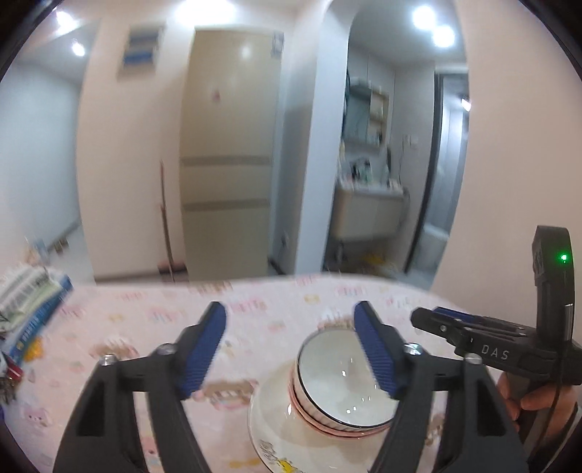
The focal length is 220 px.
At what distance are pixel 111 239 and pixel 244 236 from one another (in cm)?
113.7

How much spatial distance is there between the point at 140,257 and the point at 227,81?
4.677 ft

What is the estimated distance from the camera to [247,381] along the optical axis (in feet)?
0.893

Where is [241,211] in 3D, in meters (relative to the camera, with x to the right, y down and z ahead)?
(-0.279, -0.191, 1.244)

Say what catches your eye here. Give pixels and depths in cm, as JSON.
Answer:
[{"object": "bowl", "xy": [342, 385], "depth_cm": 16.9}]

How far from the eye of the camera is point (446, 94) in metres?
1.846

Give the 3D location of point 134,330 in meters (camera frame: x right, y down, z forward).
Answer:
(-0.284, 0.155, 0.312)

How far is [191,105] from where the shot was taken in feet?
2.929

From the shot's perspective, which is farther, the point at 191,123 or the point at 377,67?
the point at 377,67

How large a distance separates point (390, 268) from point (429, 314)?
2321 mm

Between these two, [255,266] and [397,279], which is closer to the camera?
[255,266]

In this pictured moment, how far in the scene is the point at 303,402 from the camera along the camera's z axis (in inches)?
5.92

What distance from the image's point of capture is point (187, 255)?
1210 mm

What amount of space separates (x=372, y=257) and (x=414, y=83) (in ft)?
6.676

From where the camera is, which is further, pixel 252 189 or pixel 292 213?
pixel 292 213

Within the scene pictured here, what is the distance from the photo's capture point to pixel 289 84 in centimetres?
144.9

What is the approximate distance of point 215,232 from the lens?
1.226 meters

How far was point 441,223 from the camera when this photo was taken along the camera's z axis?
9.678ft
